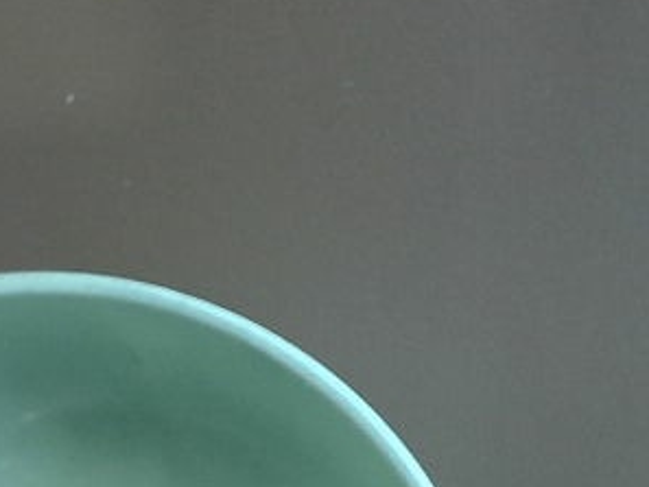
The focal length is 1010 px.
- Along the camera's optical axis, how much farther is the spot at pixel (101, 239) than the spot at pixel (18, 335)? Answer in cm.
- Around 3.2 cm
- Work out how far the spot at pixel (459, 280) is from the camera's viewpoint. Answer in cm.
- Around 20.2 cm
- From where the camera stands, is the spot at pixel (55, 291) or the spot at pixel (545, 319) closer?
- The spot at pixel (55, 291)
